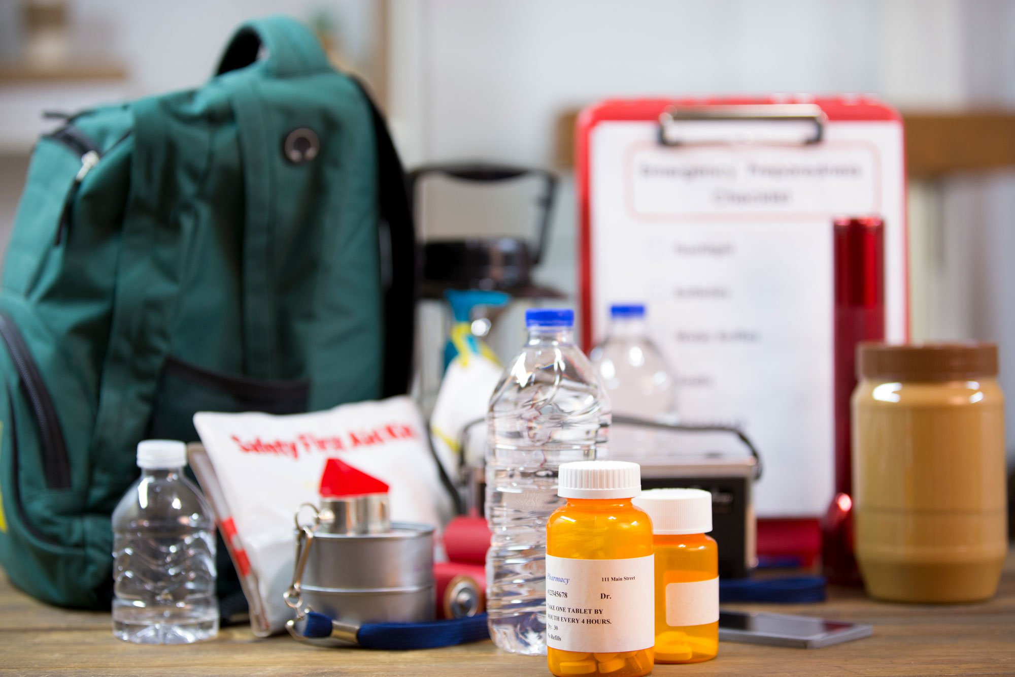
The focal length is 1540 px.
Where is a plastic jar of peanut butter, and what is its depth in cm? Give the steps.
Position in the image: (927, 472)
Edge pixels: (925, 346), (932, 600)
Apparent span = √((932 − 925)² + (600 − 346)²) = 254 px
True span ≈ 15.7 cm
Depth = focal length × true span ÷ apparent span = 1540 × 15.7 ÷ 254 = 95.2 cm
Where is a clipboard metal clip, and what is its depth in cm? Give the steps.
Position in the image: (746, 128)
Edge pixels: (658, 126), (827, 120)
Apparent span = √((827 − 658)² + (126 − 120)²) = 169 px
True span ≈ 12.4 cm
Depth = focal length × true span ÷ apparent span = 1540 × 12.4 ÷ 169 = 113.0 cm
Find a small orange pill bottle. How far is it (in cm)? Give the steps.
Position in the image: (683, 574)
Edge pixels: (677, 489), (691, 662)
Apparent span = √((691 − 677)² + (662 − 489)²) = 174 px
True span ≈ 9.3 cm
Depth = focal length × true span ÷ apparent span = 1540 × 9.3 ÷ 174 = 82.3 cm
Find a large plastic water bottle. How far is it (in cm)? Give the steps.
Position in the image: (529, 464)
Edge pixels: (504, 647), (559, 312)
Apparent span = √((559 − 504)² + (647 − 312)²) = 339 px
True span ≈ 19.8 cm
Depth = focal length × true span ÷ apparent span = 1540 × 19.8 ÷ 339 = 89.9 cm
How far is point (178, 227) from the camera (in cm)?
99.8
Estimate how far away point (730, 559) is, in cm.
97.9
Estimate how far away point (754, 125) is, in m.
1.135
